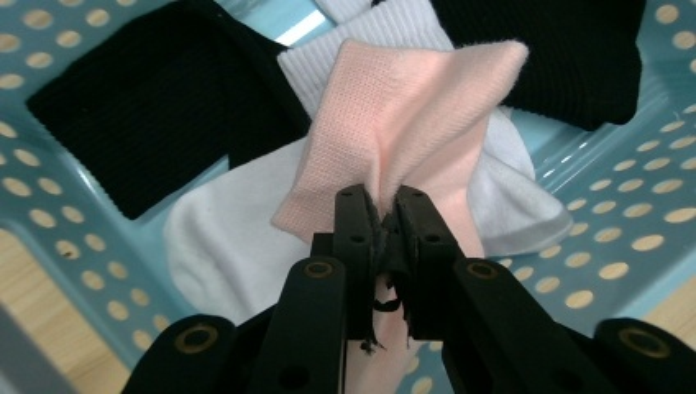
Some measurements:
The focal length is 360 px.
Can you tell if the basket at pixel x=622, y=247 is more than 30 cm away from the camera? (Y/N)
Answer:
N
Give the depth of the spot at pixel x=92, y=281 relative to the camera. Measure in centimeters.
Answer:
13.6 cm
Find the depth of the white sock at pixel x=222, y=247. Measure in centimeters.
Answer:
16.6 cm
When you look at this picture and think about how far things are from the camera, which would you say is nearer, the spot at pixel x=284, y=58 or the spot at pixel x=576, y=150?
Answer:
the spot at pixel x=284, y=58
